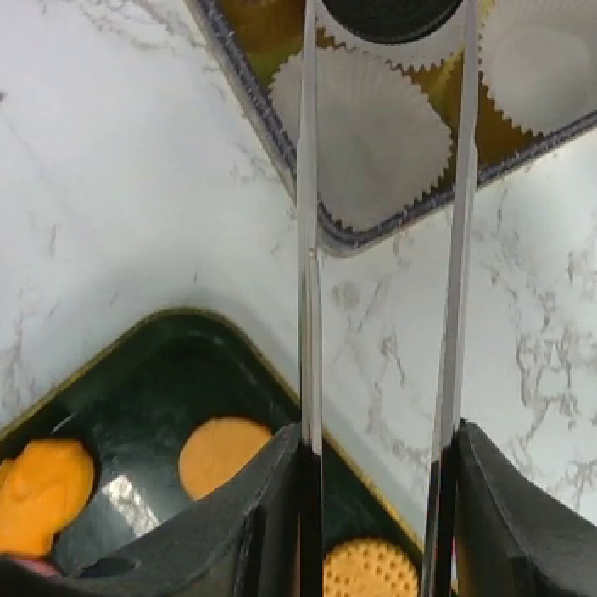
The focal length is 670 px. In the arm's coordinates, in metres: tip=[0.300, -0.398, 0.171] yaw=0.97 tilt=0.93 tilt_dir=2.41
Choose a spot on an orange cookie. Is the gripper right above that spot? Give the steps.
Orange cookie: at (370, 580)
Going straight down, the gripper lands at: (325, 411)
Error right in the image ≈ 0.019 m
Error up in the image ≈ -0.075 m
Image right, in the arm's axes = (cos(yaw), sin(yaw)) = (cos(0.97), sin(0.97)) = (0.565, 0.825)
Image up, in the arm's axes = (-sin(yaw), cos(yaw)) = (-0.825, 0.565)
Move = error right × image right + error up × image up = 0.019 × (0.565, 0.825) + (-0.075) × (-0.825, 0.565) = (0.073, -0.027) m
Target = tip + move = (0.300, -0.398) + (0.073, -0.027) = (0.373, -0.425) m
Distance to move = √(0.073² + (-0.027)²) = 0.078 m
Lined up (within 0.02 m)? 0.078 ≥ 0.02, so no
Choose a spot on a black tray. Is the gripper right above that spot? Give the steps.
Black tray: at (182, 368)
Going straight down, the gripper lands at: (325, 411)
Error right in the image ≈ -0.063 m
Error up in the image ≈ 0.020 m
Image right, in the arm's axes = (cos(yaw), sin(yaw)) = (cos(0.97), sin(0.97)) = (0.565, 0.825)
Image up, in the arm's axes = (-sin(yaw), cos(yaw)) = (-0.825, 0.565)
Move = error right × image right + error up × image up = -0.063 × (0.565, 0.825) + 0.020 × (-0.825, 0.565) = (-0.052, -0.041) m
Target = tip + move = (0.300, -0.398) + (-0.052, -0.041) = (0.248, -0.439) m
Distance to move = √((-0.052)² + (-0.041)²) = 0.066 m
Lined up (within 0.02 m)? 0.066 ≥ 0.02, so no
